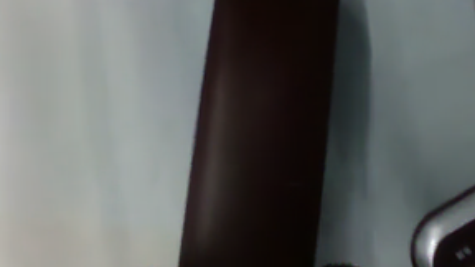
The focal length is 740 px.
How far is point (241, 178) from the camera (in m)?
0.257
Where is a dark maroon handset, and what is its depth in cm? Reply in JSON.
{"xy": [254, 196], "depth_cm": 25.6}
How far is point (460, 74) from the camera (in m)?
0.290
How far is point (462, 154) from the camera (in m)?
0.287
